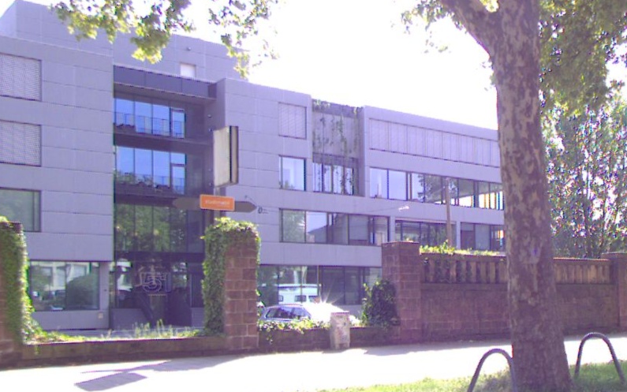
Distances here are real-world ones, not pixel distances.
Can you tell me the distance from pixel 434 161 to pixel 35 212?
3223 centimetres

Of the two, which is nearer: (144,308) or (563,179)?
(563,179)

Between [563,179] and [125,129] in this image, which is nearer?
[563,179]

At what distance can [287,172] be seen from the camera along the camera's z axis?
60.3 metres

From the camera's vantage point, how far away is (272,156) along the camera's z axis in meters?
58.0

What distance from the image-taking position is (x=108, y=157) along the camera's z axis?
5128cm

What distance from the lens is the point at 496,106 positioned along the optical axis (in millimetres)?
8833

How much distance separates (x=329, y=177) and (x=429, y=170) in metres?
8.93

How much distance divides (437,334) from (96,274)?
35.2 metres

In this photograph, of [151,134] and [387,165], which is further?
[387,165]

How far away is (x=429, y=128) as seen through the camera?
66.7m

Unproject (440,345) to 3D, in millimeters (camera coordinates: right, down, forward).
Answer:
(2991, 3365, 17989)

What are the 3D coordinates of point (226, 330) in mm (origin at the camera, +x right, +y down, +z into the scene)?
(-1767, 2727, 16534)

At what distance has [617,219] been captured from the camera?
42.5m

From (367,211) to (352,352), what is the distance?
4616 centimetres

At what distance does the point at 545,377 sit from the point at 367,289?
11.3 meters

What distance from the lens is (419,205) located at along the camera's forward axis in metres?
65.2

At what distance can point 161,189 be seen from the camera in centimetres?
5549

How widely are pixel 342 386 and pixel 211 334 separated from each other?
6.73m

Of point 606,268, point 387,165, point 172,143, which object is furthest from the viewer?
point 387,165

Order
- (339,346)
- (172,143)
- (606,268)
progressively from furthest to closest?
(172,143)
(606,268)
(339,346)

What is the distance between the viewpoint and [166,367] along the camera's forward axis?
44.5 feet

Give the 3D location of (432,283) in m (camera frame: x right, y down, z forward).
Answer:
(3.12, 2.17, 20.00)
